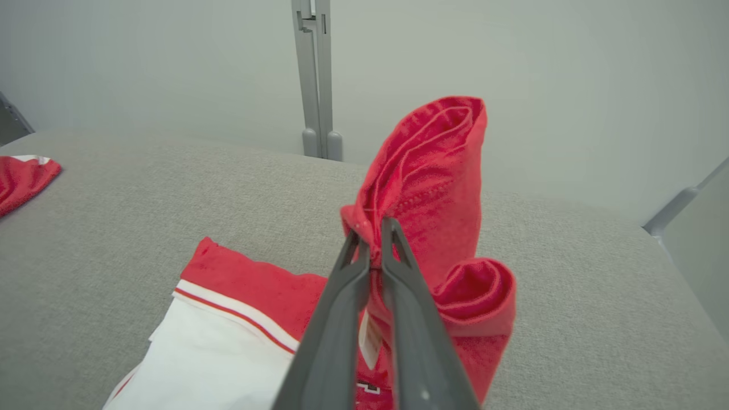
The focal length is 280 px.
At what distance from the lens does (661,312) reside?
0.291 m

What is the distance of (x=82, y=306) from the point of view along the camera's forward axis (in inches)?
9.80

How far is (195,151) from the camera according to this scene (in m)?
0.440

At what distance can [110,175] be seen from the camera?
37.9cm

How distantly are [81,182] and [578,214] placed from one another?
27.25 inches

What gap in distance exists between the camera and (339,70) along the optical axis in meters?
0.628

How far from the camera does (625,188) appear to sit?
708mm

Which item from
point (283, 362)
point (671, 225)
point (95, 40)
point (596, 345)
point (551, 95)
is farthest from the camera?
point (671, 225)

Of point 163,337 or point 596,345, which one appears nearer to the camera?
point 163,337

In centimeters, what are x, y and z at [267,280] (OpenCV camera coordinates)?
(-9.0, 7.0, 26.2)

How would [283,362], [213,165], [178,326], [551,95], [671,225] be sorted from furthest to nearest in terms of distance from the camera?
[671,225] → [551,95] → [213,165] → [178,326] → [283,362]

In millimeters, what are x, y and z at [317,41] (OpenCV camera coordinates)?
(-98, -350, 593)

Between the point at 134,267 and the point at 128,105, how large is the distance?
30.05 inches

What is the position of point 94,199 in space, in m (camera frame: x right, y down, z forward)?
(-0.340, -0.008, 0.342)

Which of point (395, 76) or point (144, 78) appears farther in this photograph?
point (144, 78)

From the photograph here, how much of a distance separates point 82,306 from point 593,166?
3.133 ft

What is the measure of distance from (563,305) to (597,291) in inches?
2.12

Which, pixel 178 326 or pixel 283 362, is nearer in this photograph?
pixel 283 362

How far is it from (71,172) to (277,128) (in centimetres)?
45.2

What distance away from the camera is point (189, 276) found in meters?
0.252

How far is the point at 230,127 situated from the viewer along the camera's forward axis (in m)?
0.784

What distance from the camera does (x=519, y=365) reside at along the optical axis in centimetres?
23.9

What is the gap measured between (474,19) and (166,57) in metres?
0.707
